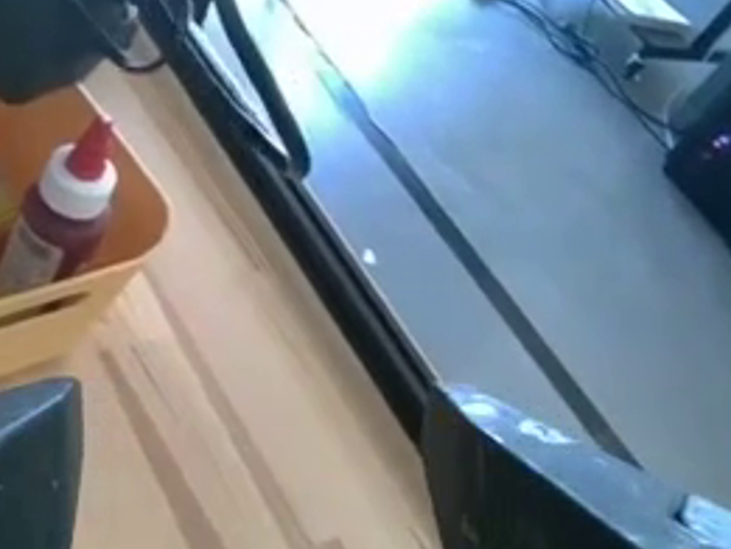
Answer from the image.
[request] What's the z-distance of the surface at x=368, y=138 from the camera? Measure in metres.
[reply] 2.281 metres
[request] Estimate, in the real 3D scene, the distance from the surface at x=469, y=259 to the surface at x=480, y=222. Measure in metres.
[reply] 0.162 metres
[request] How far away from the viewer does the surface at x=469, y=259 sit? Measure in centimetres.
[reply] 214.0 centimetres
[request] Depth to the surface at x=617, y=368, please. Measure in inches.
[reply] 84.2 inches
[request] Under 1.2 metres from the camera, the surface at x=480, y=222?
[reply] Nope
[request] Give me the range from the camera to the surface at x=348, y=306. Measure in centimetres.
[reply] 49.5 centimetres
